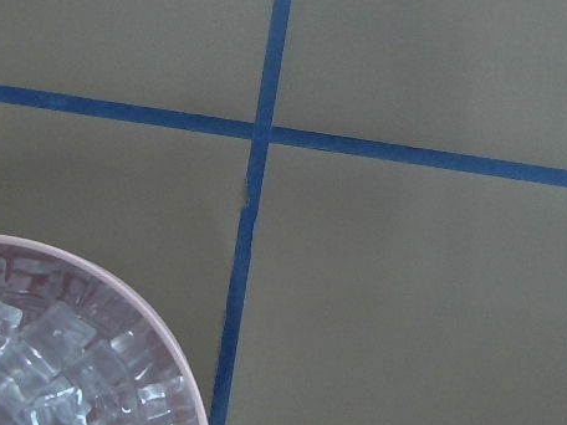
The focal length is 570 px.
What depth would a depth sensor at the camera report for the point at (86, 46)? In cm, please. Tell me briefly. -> The estimated depth of the point at (86, 46) from the camera is 33.4 centimetres.
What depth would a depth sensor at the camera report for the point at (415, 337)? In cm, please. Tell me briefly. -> The estimated depth of the point at (415, 337) from the camera is 34.2 centimetres.
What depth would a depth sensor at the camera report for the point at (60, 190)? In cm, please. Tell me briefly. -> The estimated depth of the point at (60, 190) from the camera is 33.3 centimetres.
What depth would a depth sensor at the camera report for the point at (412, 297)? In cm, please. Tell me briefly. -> The estimated depth of the point at (412, 297) from the camera is 34.2 centimetres.
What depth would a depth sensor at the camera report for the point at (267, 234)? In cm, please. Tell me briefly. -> The estimated depth of the point at (267, 234) from the camera is 33.8 centimetres.
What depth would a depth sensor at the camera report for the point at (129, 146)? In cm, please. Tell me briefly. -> The estimated depth of the point at (129, 146) from the camera is 33.4 centimetres.
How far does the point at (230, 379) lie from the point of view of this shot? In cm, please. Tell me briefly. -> The point at (230, 379) is at a depth of 33.6 centimetres.
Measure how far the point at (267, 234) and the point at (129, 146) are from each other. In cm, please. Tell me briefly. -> The straight-line distance between the point at (267, 234) and the point at (129, 146) is 9.6 centimetres.
